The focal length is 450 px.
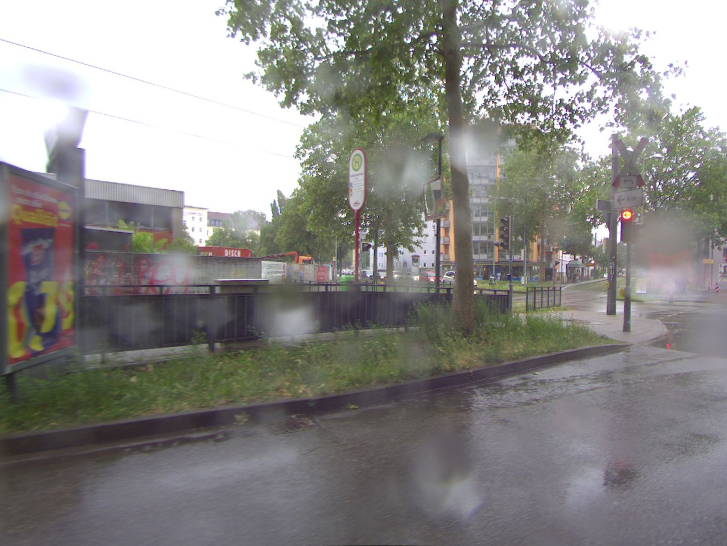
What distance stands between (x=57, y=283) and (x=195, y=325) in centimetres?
156

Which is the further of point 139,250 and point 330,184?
point 330,184

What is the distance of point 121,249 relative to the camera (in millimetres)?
15525

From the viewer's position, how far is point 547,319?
10351mm

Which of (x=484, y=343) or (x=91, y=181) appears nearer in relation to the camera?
(x=484, y=343)

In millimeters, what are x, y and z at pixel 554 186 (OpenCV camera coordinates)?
(22700, -9855, 52197)

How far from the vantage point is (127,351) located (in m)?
6.40

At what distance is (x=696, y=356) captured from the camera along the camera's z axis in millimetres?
7780

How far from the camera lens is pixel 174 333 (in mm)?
6606

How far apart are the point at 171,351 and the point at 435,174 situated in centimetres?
646

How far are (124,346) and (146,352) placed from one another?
13.2 inches

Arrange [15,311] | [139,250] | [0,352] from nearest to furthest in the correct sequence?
[0,352] → [15,311] → [139,250]

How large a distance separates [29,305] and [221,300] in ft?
8.49

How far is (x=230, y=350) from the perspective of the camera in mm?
6918

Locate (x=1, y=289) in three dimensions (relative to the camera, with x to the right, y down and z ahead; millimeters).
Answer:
(-3265, 146, 4203)

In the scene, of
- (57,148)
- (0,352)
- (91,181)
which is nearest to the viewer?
(0,352)

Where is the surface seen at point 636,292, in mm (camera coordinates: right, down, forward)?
(16514, 1154, 26250)

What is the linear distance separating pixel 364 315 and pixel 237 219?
189 ft

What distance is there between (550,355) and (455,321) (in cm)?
170

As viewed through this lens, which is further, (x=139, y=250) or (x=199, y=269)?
(x=199, y=269)

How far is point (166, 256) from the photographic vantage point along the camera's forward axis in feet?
55.5

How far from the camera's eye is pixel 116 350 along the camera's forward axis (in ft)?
20.3

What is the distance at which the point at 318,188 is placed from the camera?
29.3m
